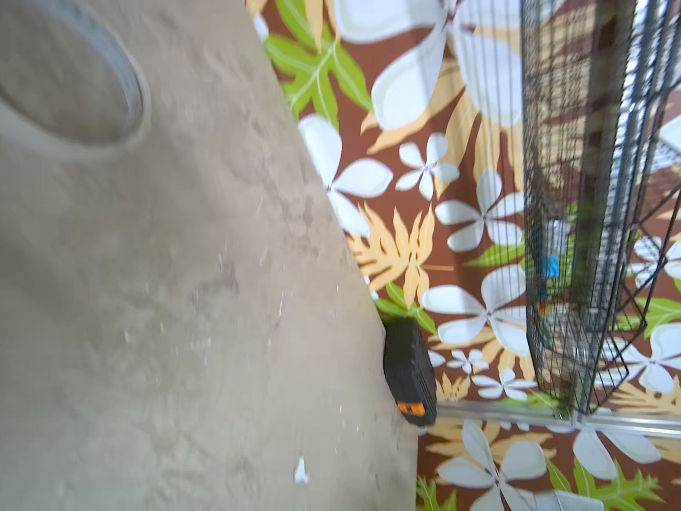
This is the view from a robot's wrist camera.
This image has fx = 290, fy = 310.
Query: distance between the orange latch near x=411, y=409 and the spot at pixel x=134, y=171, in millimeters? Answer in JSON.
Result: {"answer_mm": 684}
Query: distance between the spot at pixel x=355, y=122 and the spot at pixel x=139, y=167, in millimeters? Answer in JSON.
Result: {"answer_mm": 341}
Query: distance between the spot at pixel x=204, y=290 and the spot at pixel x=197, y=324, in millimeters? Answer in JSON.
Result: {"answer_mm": 23}
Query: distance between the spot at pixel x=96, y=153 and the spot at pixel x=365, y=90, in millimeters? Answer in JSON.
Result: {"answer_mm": 360}
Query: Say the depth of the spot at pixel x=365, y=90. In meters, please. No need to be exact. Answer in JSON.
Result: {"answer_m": 0.42}
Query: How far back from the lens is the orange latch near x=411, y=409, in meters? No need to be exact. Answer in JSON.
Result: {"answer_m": 0.66}
